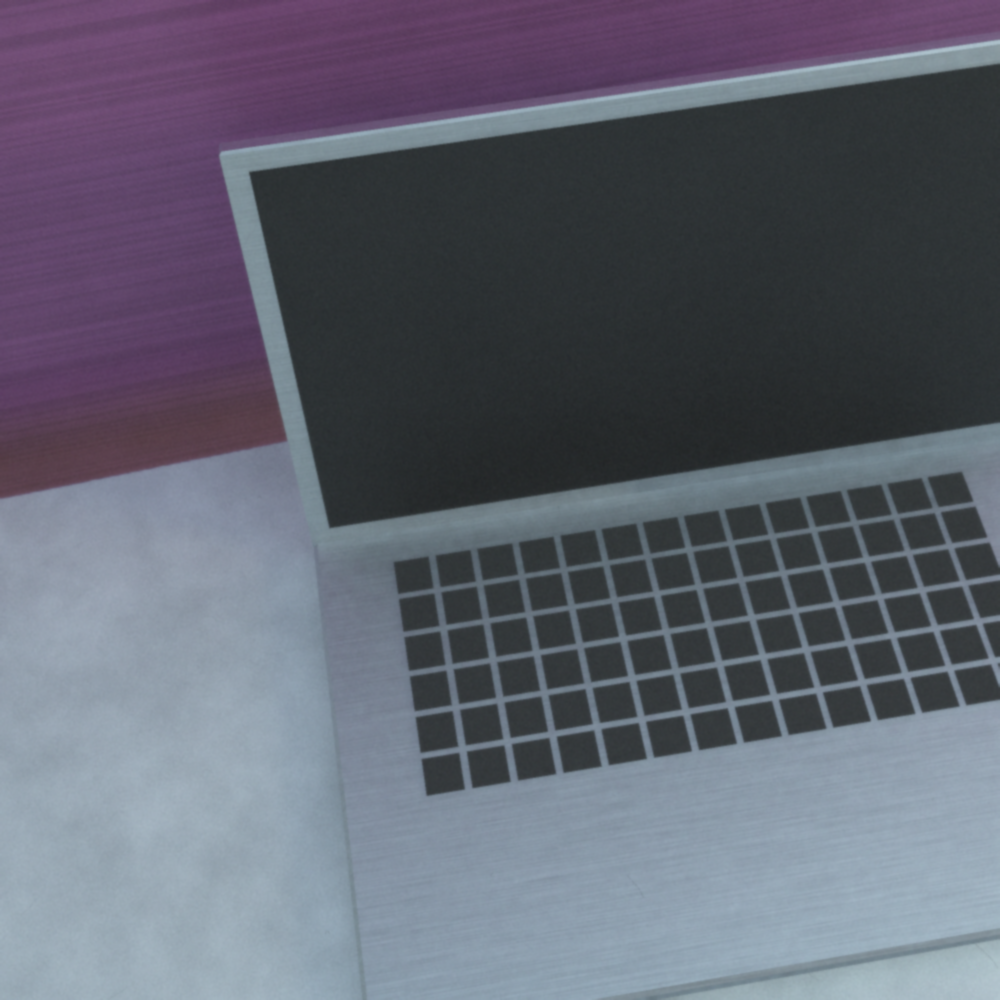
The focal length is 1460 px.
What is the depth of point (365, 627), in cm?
64.2
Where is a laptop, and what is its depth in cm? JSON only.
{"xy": [652, 518], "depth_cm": 66.5}
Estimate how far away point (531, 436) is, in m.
0.64
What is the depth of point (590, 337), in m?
0.60
